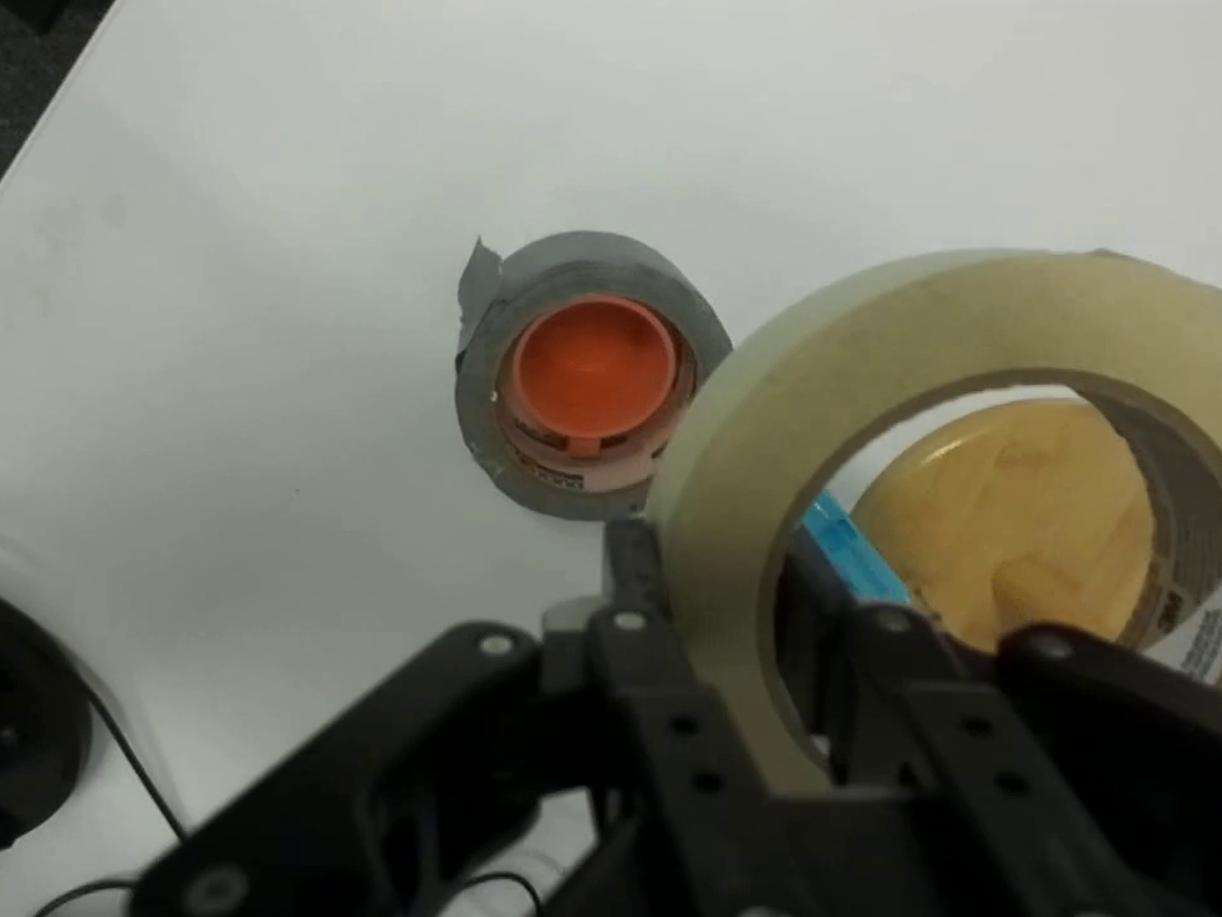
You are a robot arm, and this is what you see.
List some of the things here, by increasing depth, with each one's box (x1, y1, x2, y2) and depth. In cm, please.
gray duct tape roll: [456, 232, 732, 520], 33.0 cm
orange plastic cup: [510, 297, 678, 443], 35.9 cm
yellow wooden object: [853, 400, 1153, 650], 40.8 cm

